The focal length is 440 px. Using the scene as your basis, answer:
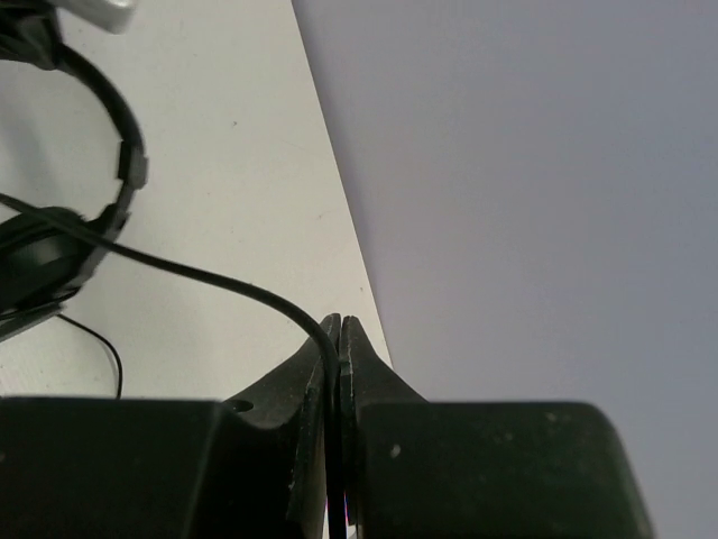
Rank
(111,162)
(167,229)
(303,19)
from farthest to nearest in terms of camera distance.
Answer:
(303,19) > (167,229) > (111,162)

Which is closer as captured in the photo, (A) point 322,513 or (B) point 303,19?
(A) point 322,513

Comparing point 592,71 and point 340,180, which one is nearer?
point 592,71

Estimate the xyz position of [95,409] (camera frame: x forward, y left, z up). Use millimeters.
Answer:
(35, 21, -11)

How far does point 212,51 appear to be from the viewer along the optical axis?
1.795 ft

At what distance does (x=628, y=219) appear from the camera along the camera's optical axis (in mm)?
473

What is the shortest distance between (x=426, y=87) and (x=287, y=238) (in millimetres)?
272

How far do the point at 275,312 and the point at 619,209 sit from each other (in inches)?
16.60

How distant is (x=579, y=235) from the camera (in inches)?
20.02

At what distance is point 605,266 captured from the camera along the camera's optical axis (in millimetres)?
501

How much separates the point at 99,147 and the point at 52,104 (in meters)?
0.051

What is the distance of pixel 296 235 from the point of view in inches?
24.06

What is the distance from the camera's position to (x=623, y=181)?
46.7 cm

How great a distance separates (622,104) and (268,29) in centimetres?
46.9

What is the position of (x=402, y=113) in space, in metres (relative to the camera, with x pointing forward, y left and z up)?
(0.605, -0.059, 0.224)

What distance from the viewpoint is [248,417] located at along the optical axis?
1.38 inches

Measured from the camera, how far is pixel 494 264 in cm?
58.3

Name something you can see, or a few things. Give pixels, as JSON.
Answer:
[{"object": "headphones", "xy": [131, 144]}, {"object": "thin black cable", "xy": [203, 275]}]
